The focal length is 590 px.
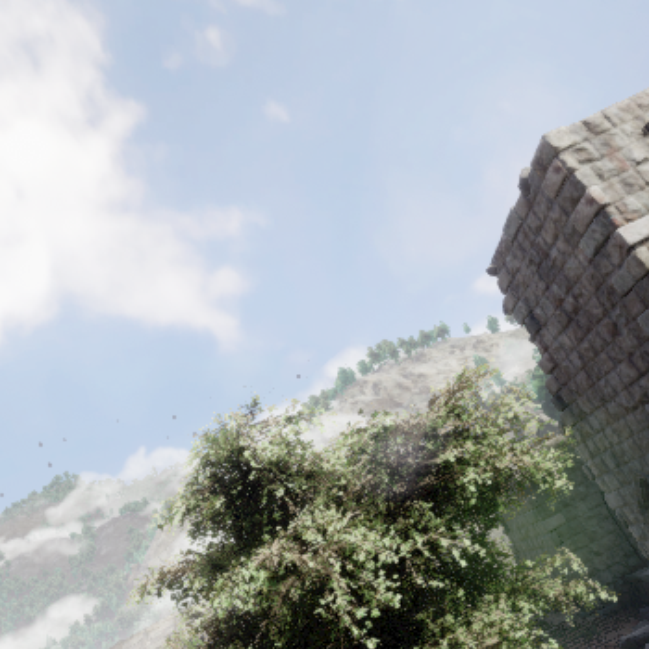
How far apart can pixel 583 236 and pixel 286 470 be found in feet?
22.9

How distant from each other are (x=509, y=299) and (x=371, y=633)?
881cm

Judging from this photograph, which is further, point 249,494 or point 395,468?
point 249,494

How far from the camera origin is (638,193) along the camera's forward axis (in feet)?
33.4

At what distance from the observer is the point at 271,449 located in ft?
20.9

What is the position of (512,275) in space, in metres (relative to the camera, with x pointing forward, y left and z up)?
(13.57, -4.18, 0.96)

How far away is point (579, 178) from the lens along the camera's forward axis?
10.4 meters

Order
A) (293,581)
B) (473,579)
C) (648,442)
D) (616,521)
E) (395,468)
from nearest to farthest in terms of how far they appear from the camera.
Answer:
(293,581), (395,468), (473,579), (648,442), (616,521)

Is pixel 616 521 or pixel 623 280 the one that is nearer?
pixel 623 280

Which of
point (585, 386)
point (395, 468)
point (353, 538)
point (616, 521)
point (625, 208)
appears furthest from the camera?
point (616, 521)

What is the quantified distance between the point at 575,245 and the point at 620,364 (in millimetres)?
2384

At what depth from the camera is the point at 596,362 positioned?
11922 millimetres

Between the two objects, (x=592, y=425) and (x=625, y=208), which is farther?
(x=592, y=425)

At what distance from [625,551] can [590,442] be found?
675 cm

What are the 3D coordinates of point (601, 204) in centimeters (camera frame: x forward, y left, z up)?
(1002, -446, 182)

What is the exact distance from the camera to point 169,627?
29.6m

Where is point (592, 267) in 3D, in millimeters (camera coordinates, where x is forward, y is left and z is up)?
(10870, -4749, 897)

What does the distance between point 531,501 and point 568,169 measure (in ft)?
37.8

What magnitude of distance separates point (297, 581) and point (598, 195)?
8079 millimetres

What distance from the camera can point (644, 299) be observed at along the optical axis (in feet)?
32.6

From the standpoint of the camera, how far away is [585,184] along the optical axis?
10297 mm

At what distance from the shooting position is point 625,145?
10598 mm

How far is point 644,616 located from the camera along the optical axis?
50.0 feet
